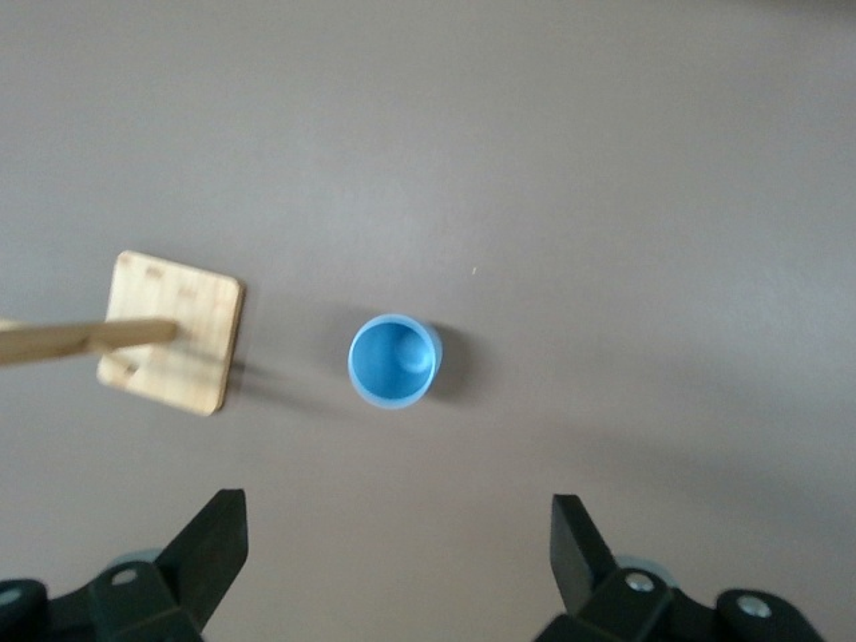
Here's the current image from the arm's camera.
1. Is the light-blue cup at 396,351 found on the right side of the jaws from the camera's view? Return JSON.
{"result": false}
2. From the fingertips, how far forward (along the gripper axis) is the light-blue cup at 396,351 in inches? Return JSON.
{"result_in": 15.5}
